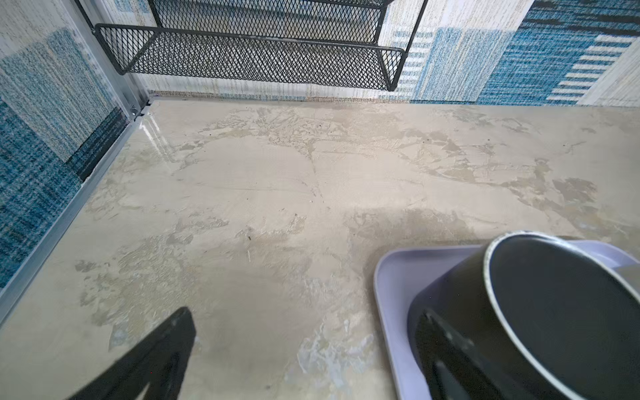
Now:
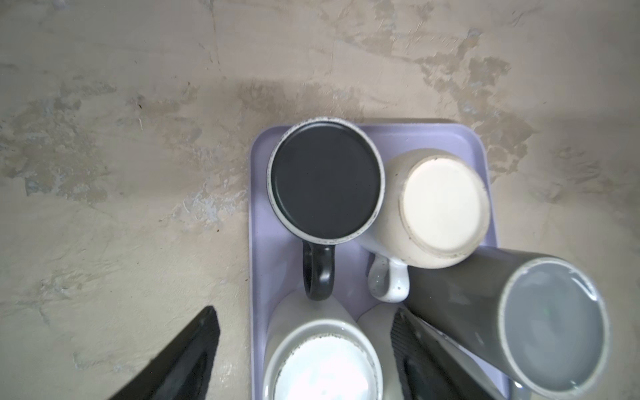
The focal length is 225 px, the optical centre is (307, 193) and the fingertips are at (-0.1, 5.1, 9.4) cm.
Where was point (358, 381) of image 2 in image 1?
out of view
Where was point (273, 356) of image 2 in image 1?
out of view
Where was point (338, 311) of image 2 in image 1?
out of view
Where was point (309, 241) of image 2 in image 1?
out of view
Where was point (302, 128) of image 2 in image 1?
[502, 244]
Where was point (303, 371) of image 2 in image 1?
out of view
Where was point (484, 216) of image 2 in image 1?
out of view
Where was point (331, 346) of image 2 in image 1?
out of view
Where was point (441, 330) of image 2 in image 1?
out of view
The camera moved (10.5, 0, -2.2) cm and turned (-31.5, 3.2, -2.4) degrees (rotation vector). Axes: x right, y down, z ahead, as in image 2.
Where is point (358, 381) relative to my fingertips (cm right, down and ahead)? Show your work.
In image 1: out of view, so can't triangulate
Depth by eye ≈ 14.8 cm
Right of the camera ≈ 3.4 cm
Down from the camera ≈ 11.7 cm
From the fingertips = (right, down, depth) - fingertips = (3.4, 11.7, 14.8) - (-0.1, 5.1, 9.4) = (3.5, 6.6, 5.4) cm
Would closing now pinch that exact spot? no
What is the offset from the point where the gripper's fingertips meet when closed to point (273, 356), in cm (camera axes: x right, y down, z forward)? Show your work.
In image 1: out of view, so can't triangulate
Depth by eye ≈ 14.7 cm
Right of the camera ≈ -2.2 cm
Down from the camera ≈ 10.0 cm
From the fingertips = (right, down, depth) - fingertips = (-2.2, 10.0, 14.7) - (-0.1, 5.1, 9.4) = (-2.1, 4.9, 5.3) cm
Would closing now pinch that exact spot? no
